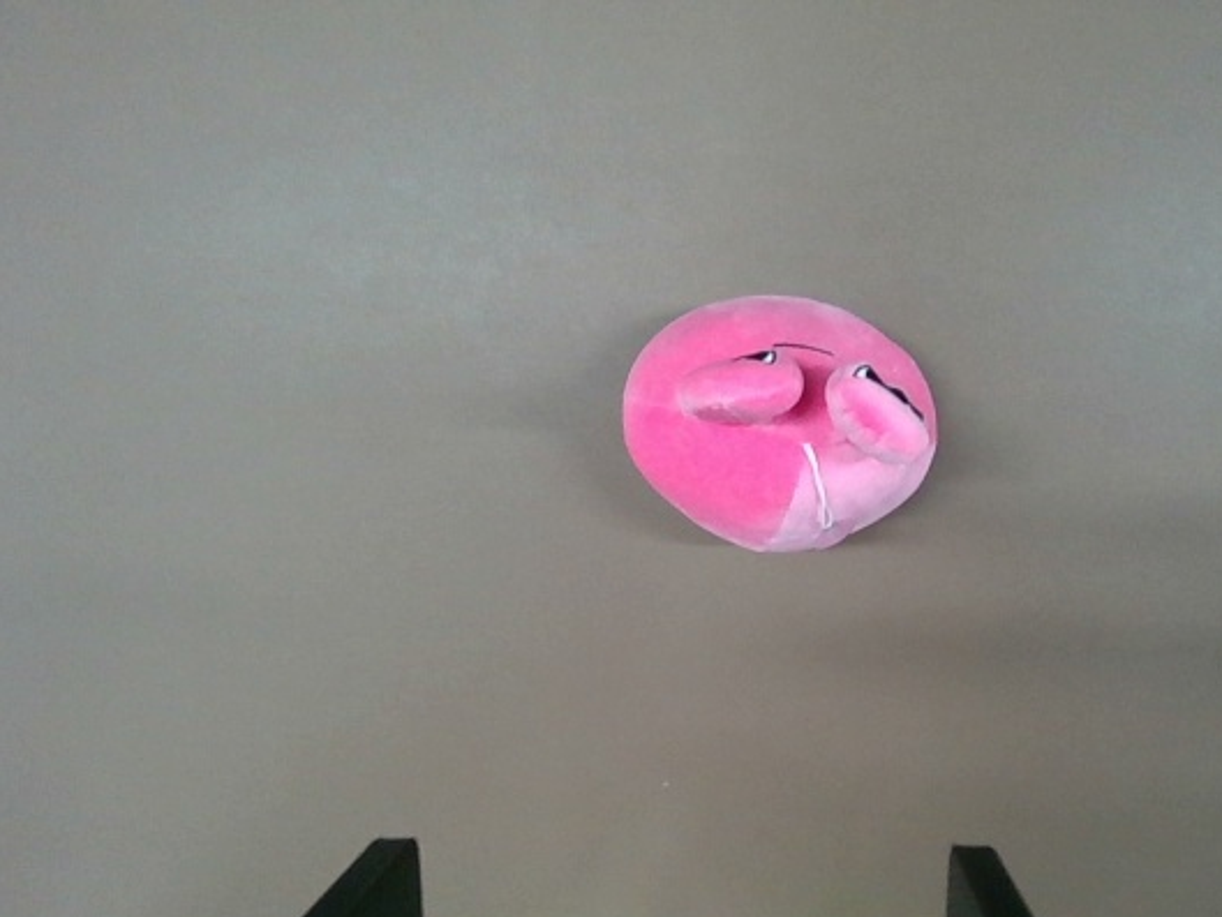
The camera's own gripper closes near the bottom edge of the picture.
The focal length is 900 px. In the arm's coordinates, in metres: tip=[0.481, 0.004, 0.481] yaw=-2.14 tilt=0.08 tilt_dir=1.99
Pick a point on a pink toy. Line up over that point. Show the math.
Pink toy: pixel (777, 416)
Where the gripper would land: (755, 550)
Offset right in the image ≈ 0.017 m
Offset up in the image ≈ 0.090 m
Image right, in the arm's axes = (cos(yaw), sin(yaw)) = (cos(-2.14), sin(-2.14)) = (-0.539, -0.842)
Image up, in the arm's axes = (-sin(yaw), cos(yaw)) = (0.842, -0.539)
Move = offset right × image right + offset up × image up = 0.017 × (-0.539, -0.842) + 0.090 × (0.842, -0.539) = (0.067, -0.063) m
Target = tip + move = (0.481, 0.004) + (0.067, -0.063) = (0.548, -0.059) m
Length of the move = √(0.067² + (-0.063)²) = 0.092 m
Already lined up (within 0.02 m)? 0.092 ≥ 0.02, so no
